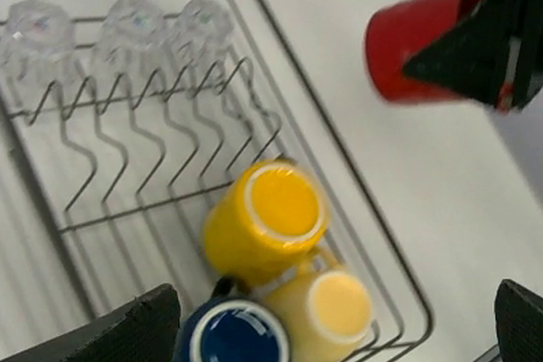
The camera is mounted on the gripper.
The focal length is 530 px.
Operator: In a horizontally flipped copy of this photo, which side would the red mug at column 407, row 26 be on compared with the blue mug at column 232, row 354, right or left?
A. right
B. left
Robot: B. left
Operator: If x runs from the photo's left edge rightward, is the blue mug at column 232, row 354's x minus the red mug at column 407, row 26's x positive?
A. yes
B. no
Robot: B. no
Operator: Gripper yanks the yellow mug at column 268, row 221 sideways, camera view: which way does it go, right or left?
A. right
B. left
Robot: A. right
